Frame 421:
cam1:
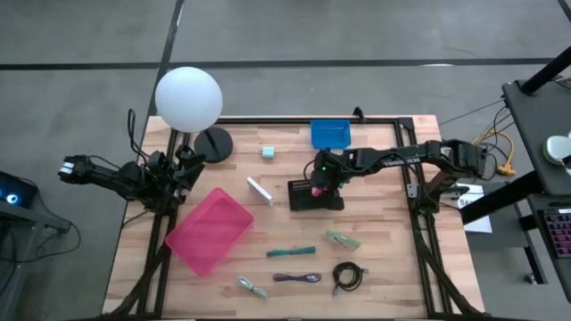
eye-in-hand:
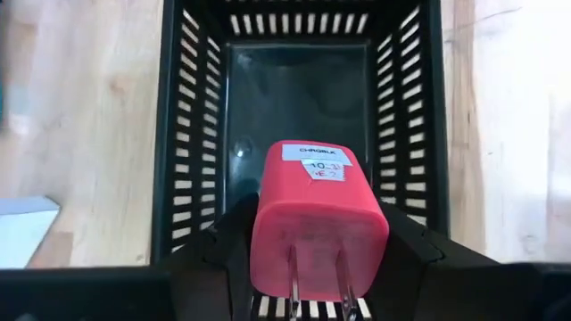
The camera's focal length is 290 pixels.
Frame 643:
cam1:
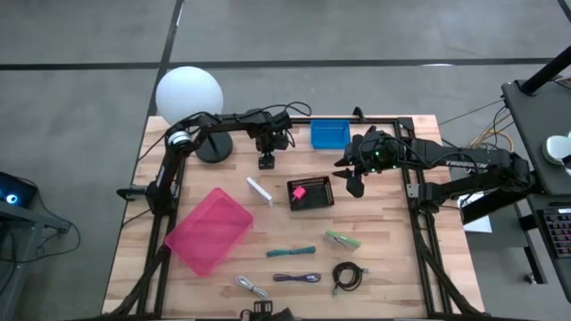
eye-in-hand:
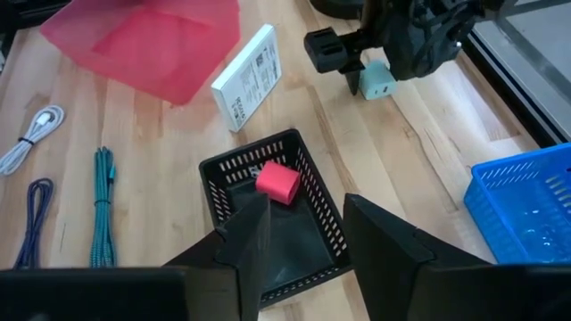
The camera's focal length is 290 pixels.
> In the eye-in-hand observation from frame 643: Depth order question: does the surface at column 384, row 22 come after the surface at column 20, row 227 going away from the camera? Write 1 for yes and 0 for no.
0
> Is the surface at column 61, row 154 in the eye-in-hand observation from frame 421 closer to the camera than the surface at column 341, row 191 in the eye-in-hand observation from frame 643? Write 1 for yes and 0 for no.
1
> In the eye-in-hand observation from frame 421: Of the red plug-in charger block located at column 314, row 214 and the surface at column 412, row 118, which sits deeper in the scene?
the surface at column 412, row 118
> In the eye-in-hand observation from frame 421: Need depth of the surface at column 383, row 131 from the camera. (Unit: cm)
approximately 15.7 centimeters
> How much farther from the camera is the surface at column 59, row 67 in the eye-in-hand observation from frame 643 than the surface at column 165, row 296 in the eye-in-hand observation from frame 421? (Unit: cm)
45.0 centimeters
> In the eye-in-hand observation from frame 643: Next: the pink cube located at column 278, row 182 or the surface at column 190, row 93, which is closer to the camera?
the pink cube located at column 278, row 182
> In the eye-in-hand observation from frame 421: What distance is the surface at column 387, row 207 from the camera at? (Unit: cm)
approximately 9.5 centimeters
